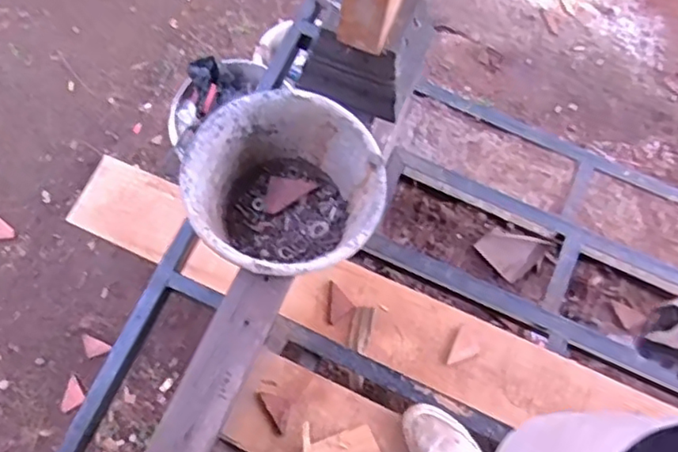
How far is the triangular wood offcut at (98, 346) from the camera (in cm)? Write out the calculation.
Opposite edges: (83, 346), (111, 346)
Real span: about 7.6 cm
Span in the image = 111 - 83 = 28 px
Focal length: about 620 px
Distance from the camera = focal length * real span / span in the image = 620 * 7.6 / 28 = 168.3 cm
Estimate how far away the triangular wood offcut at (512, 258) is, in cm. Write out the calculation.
Opposite edges: (492, 229), (530, 270)
Real span: about 15.5 cm
Span in the image = sqrt((530 - 492)^2 + (270 - 229)^2) = 56 px
Distance from the camera = focal length * real span / span in the image = 620 * 15.5 / 56 = 171.6 cm
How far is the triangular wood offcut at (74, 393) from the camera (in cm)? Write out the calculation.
Opposite edges: (76, 375), (63, 413)
Real span: about 10.5 cm
Span in the image = sqrt((76 - 63)^2 + (413 - 375)^2) = 40 px
Distance from the camera = focal length * real span / span in the image = 620 * 10.5 / 40 = 162.8 cm
